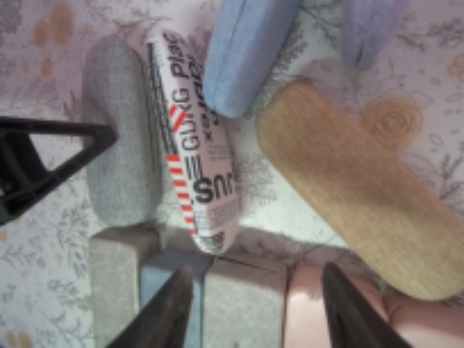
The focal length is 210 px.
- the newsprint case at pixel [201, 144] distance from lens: 150 mm.
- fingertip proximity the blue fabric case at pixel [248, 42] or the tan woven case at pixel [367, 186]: The tan woven case.
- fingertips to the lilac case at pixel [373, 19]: 138 mm.
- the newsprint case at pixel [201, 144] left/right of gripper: Left.
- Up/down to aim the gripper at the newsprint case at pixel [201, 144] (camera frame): Up.
